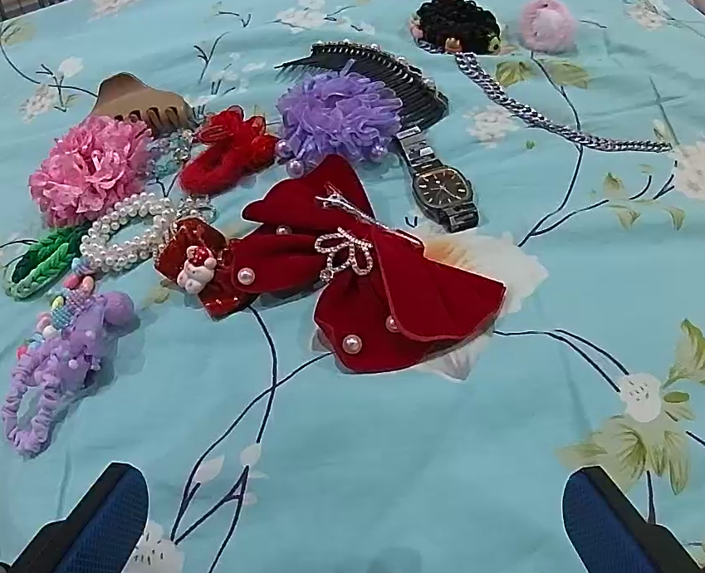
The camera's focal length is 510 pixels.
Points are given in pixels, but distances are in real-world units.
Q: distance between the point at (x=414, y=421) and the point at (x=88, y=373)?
15.6 cm

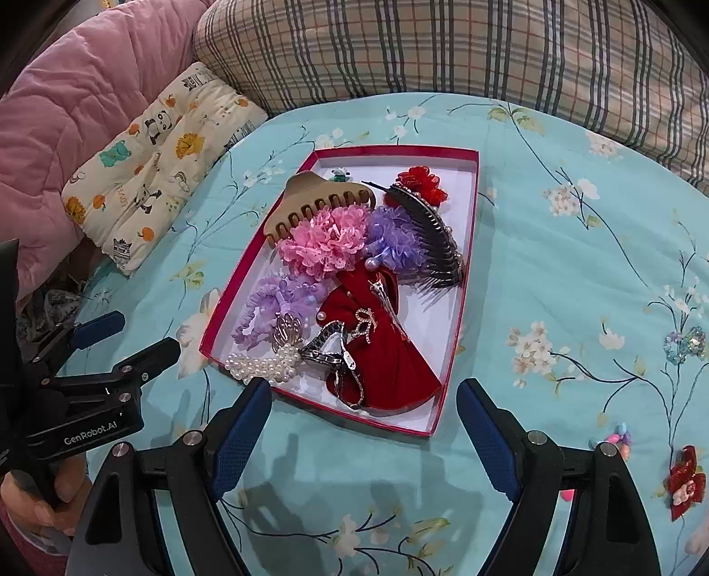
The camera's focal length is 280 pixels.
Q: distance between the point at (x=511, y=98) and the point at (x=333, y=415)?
45.2 cm

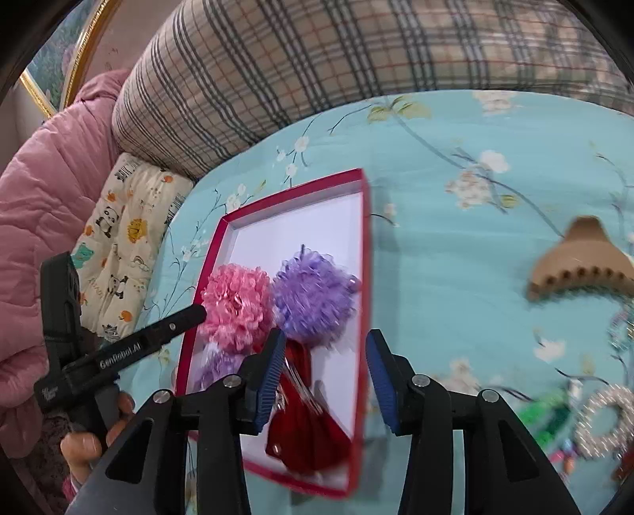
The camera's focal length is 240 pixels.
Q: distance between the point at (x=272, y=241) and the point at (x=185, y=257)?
20.0 cm

